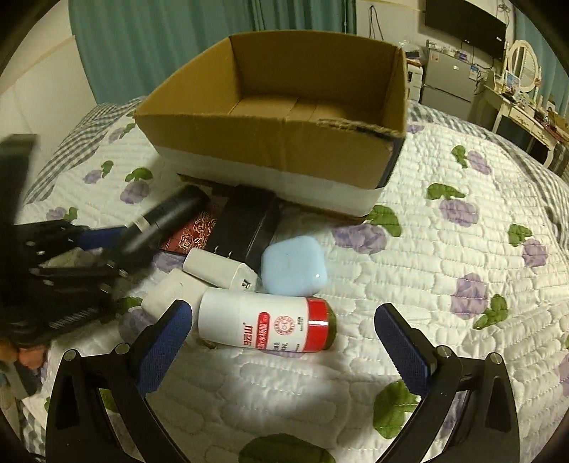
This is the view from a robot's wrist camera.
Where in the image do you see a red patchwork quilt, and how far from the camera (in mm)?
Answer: not in frame
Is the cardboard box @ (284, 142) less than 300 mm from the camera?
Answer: yep
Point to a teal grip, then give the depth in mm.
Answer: can't see any teal grip
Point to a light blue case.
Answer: (293, 267)
